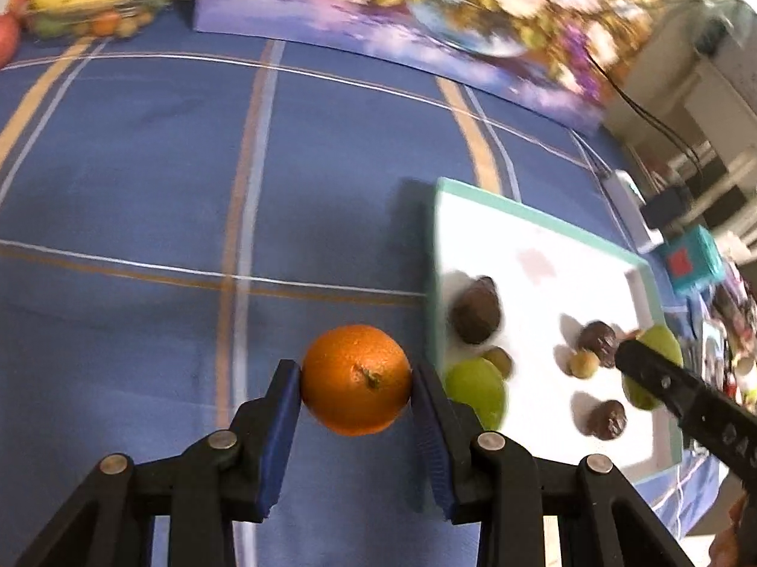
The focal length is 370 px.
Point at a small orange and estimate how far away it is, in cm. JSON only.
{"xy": [357, 376], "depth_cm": 11.3}
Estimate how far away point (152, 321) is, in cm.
18.6
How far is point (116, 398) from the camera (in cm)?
16.0
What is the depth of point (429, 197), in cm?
29.1
